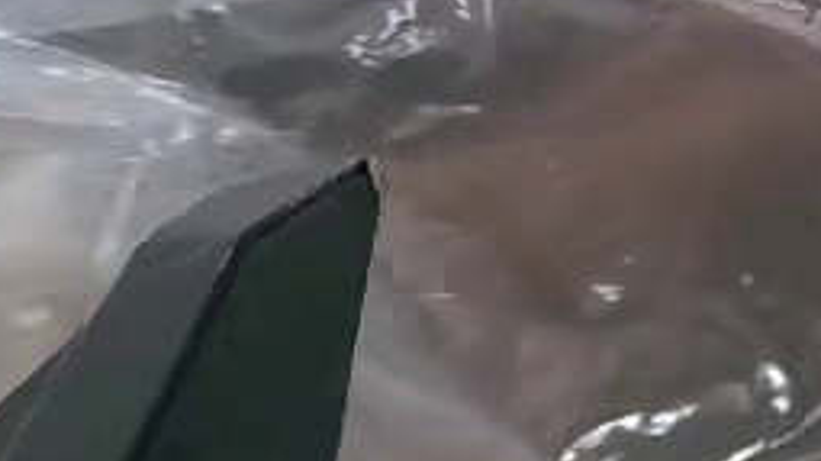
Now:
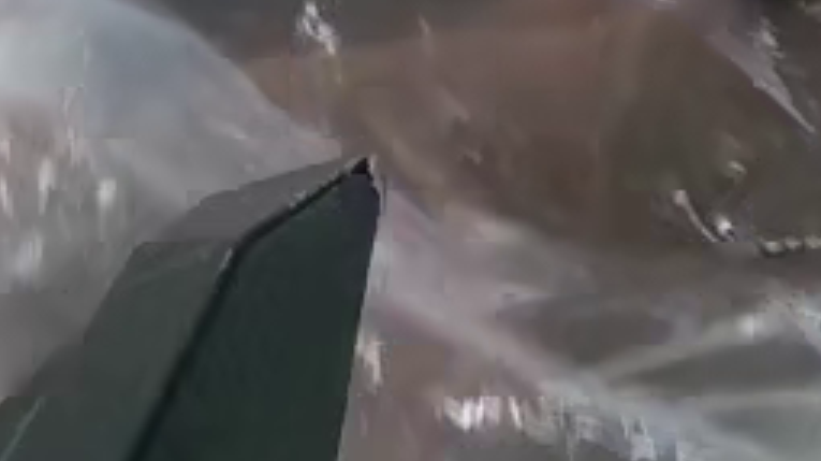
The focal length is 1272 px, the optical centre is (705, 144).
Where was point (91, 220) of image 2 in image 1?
hidden
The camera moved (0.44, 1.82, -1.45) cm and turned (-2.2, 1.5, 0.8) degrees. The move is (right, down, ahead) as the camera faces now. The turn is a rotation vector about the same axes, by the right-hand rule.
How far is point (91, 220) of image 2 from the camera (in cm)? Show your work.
Match in image 1: hidden, so can't triangulate
Depth: about 15.6 cm
